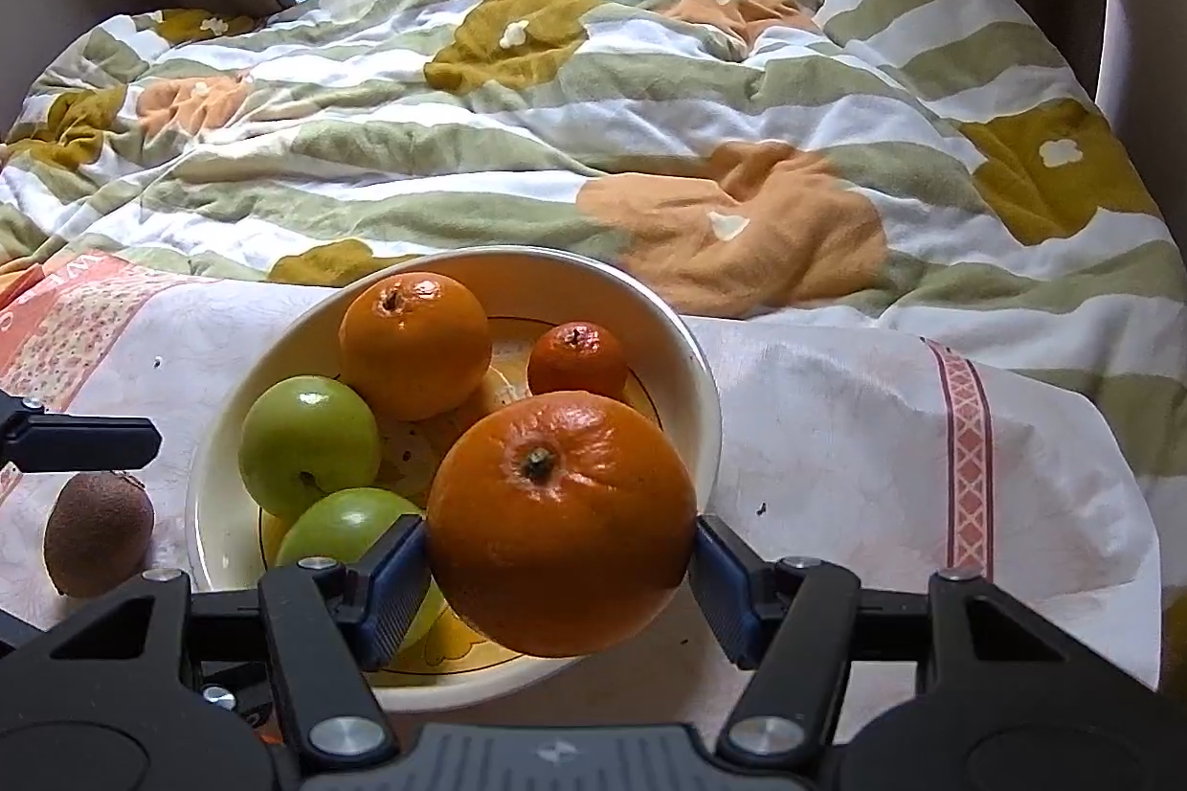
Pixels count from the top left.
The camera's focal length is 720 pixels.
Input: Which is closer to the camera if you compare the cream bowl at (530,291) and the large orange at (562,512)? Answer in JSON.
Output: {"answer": "large orange"}
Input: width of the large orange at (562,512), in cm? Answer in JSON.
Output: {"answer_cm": 4.8}
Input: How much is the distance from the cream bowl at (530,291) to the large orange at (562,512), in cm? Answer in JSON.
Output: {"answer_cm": 19.4}
